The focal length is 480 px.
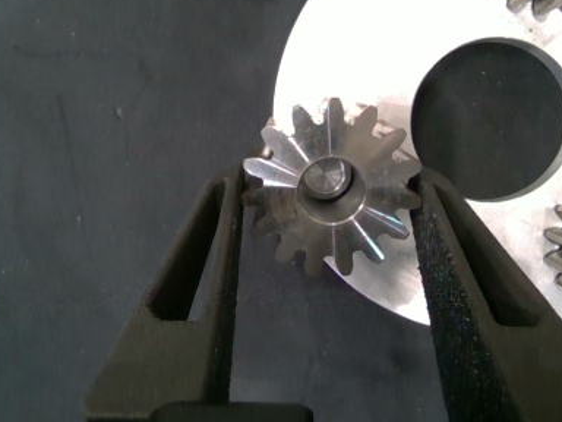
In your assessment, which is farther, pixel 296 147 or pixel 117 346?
pixel 296 147

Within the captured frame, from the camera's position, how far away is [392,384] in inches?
6.70

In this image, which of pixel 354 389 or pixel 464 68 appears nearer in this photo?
pixel 464 68

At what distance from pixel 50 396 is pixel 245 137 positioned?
124mm

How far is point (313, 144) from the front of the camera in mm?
106

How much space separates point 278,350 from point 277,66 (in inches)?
3.90

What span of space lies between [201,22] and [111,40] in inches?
1.24

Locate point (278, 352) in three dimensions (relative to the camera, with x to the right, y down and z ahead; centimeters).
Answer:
(-0.1, 5.1, 17.2)

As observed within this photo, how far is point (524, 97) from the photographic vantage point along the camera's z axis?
0.495 feet

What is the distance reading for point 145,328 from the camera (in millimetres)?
75

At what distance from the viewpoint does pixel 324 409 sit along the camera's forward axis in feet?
0.57

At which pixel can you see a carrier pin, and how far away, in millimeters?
(328, 179), 113 millimeters

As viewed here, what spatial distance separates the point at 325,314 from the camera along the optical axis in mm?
168

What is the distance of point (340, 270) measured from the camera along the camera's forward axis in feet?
0.37

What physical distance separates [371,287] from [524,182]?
61 millimetres

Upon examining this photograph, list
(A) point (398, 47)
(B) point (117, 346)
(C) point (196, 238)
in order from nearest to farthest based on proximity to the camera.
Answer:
(B) point (117, 346) → (C) point (196, 238) → (A) point (398, 47)

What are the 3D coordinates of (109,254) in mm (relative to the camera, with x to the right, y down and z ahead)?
(-62, 15, 171)

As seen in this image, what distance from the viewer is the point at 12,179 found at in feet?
0.56
